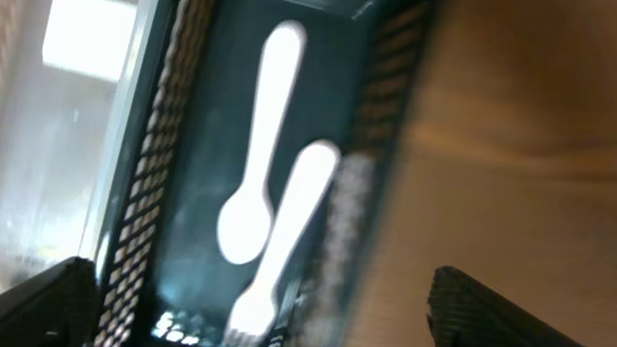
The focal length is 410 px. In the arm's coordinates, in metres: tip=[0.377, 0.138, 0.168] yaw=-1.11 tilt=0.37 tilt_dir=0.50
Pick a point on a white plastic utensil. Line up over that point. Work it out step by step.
White plastic utensil: pixel (245, 214)
Where the gripper would land: (265, 182)
Error right in the picture ~ -0.013 m
Error up in the picture ~ -0.022 m
Picture right, in the arm's axes = (cos(yaw), sin(yaw)) = (cos(-1.11), sin(-1.11)) = (0.445, -0.896)
Picture up, in the arm's axes = (-sin(yaw), cos(yaw)) = (0.896, 0.445)
Move = error right * picture right + error up * picture up = -0.013 * (0.445, -0.896) + (-0.022) * (0.896, 0.445) = (-0.025, 0.002) m
Target = tip + move = (0.377, 0.138) + (-0.025, 0.002) = (0.352, 0.140) m
Distance to move = sqrt((-0.025)**2 + 0.002**2) = 0.025 m
Already lined up (within 0.02 m)? 0.025 >= 0.02, so no
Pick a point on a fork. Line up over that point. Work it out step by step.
Fork: pixel (254, 311)
Where the gripper would land: (265, 182)
Error right in the picture ~ -0.007 m
Error up in the picture ~ -0.088 m
Picture right, in the arm's axes = (cos(yaw), sin(yaw)) = (cos(-1.11), sin(-1.11)) = (0.445, -0.896)
Picture up, in the arm's axes = (-sin(yaw), cos(yaw)) = (0.896, 0.445)
Move = error right * picture right + error up * picture up = -0.007 * (0.445, -0.896) + (-0.088) * (0.896, 0.445) = (-0.082, -0.033) m
Target = tip + move = (0.377, 0.138) + (-0.082, -0.033) = (0.295, 0.105) m
Distance to move = sqrt((-0.082)**2 + (-0.033)**2) = 0.088 m
Already lined up (within 0.02 m)? 0.088 >= 0.02, so no
